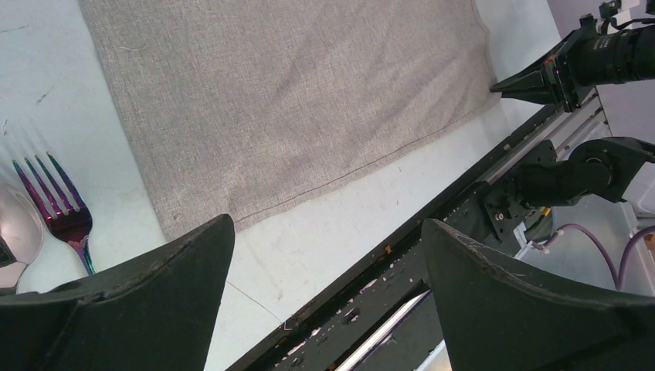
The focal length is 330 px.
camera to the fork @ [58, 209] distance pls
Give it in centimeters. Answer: Roughly 24.1cm
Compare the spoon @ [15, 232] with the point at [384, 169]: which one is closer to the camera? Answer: The spoon @ [15, 232]
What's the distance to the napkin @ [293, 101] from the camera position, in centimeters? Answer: Roughly 33.9cm
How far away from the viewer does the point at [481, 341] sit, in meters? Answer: Roughly 0.092m
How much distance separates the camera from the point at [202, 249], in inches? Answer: Roughly 4.5in
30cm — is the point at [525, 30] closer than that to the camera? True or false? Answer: False
